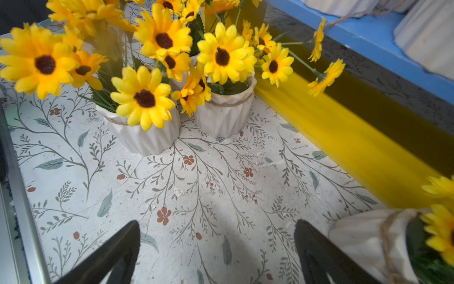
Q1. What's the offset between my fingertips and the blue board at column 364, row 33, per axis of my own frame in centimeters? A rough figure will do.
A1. right by 15 centimetres; up by 11 centimetres; forward by 13 centimetres

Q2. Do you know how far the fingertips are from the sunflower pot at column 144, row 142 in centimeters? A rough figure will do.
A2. approximately 16 centimetres

